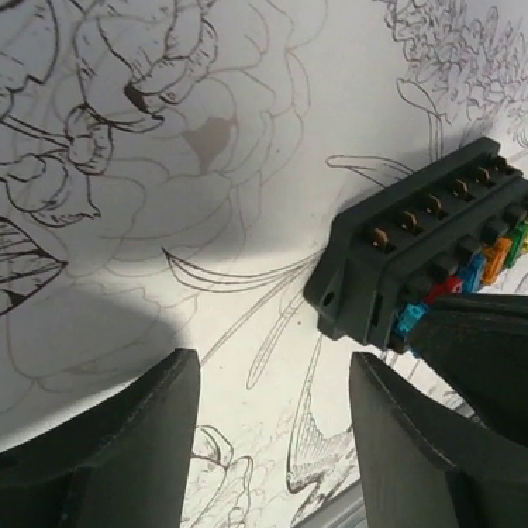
my fingertips and the dark fuse box seen at (406, 247), less than 200 mm apart? Format: JSON Answer: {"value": true}
Follow the gripper's pointing line: does it get within 30 mm of the blue fuse seen at (470, 275)? Format: JSON Answer: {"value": false}
Tell me the distance from the camera to the blue fuse seen at (470, 275). (Unit: mm) Format: JSON Answer: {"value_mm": 194}
